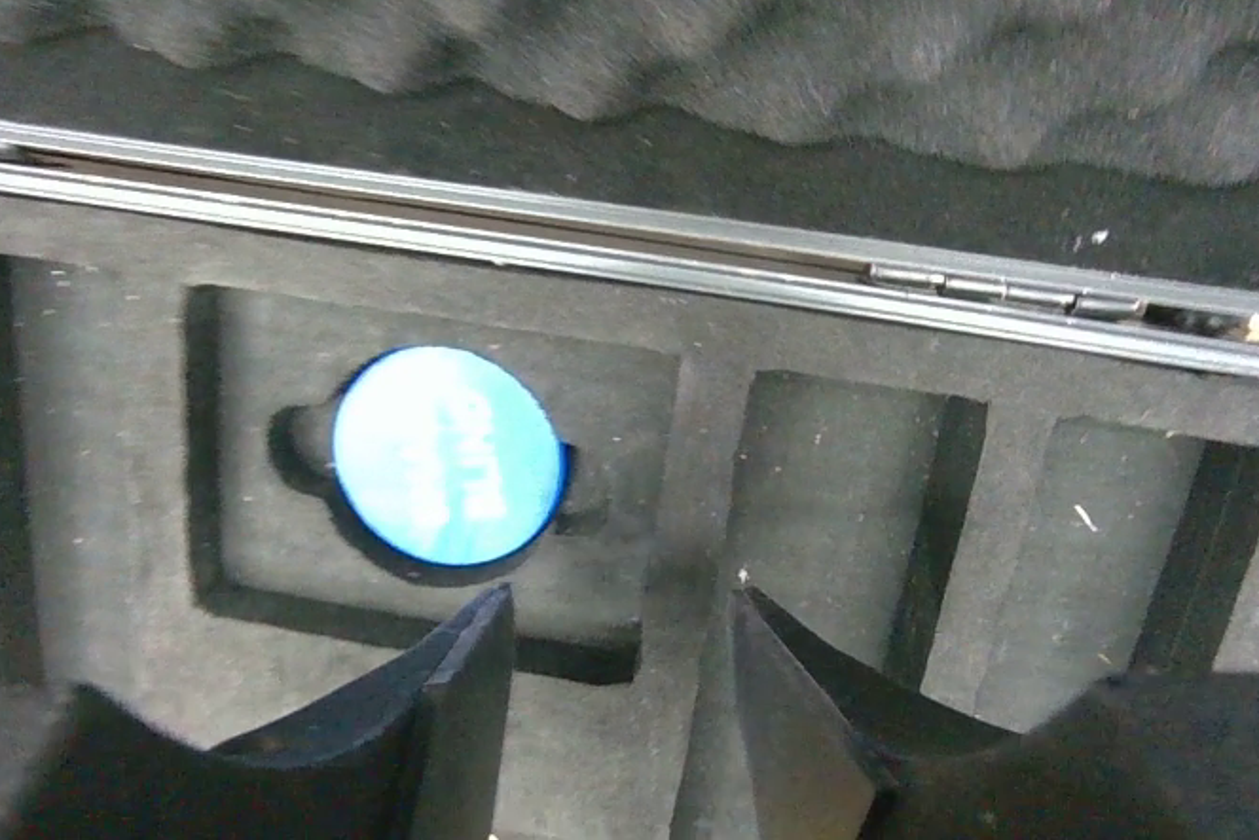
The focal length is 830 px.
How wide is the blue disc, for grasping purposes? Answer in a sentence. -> It's about 4.6 cm across.
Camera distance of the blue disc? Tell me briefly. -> Approximately 16.2 cm.
